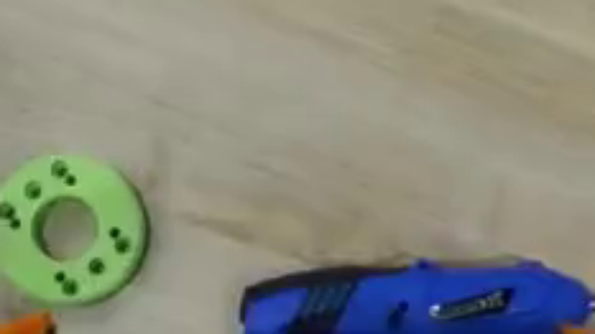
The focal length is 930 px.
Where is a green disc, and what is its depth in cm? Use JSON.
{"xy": [62, 281], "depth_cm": 54.3}
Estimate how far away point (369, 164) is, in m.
0.569
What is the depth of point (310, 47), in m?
0.572
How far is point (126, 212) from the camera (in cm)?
53.8
